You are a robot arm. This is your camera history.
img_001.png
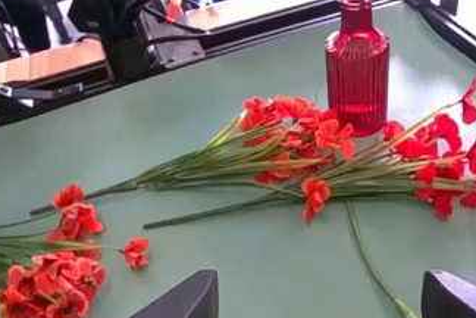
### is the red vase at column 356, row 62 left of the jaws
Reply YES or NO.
NO

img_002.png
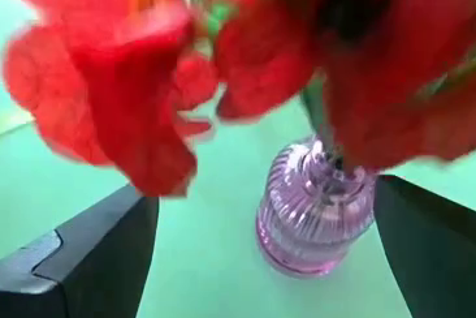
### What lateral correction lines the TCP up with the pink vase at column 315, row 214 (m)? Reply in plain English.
For the pink vase at column 315, row 214: 0.029 meters to the right.

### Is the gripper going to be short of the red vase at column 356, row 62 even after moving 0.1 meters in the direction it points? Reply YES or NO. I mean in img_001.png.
YES

